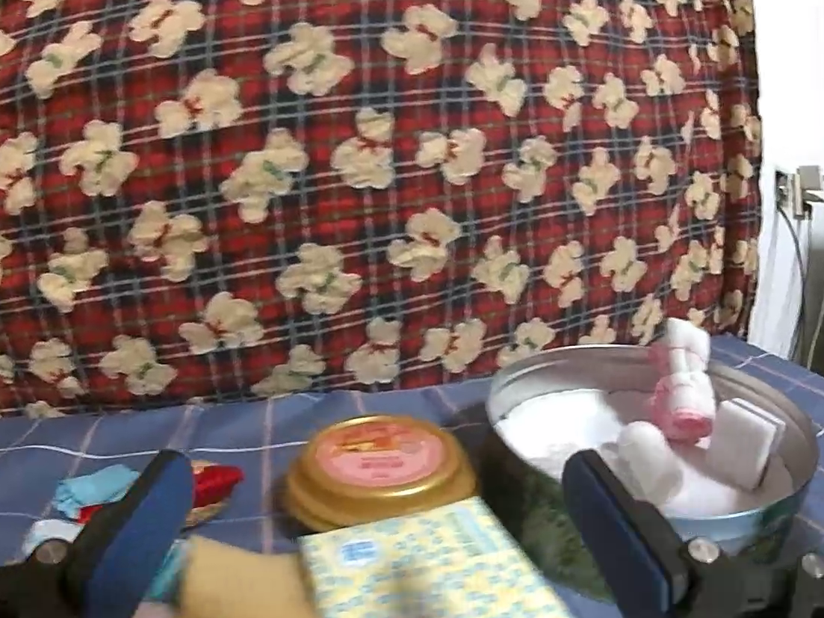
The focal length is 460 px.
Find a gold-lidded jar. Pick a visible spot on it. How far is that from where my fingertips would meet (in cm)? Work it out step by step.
Where the fingertips would meet: pixel (375, 444), depth: about 13.1 cm
Gold-lidded jar: pixel (374, 467), depth: about 25.7 cm
Ahead = object depth - fingertip depth = 25.7 - 13.1 = 12.6 cm
Right of the fingertips: about -0.1 cm
Down from the fingertips: about 4.7 cm
Distance = sqrt(ahead^2 + right^2 + down^2) = sqrt(12.6^2 + (-0.1)^2 + 4.7^2) = 13.4 cm
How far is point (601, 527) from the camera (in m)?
0.09
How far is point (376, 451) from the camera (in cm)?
27.4
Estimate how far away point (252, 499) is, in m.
0.30
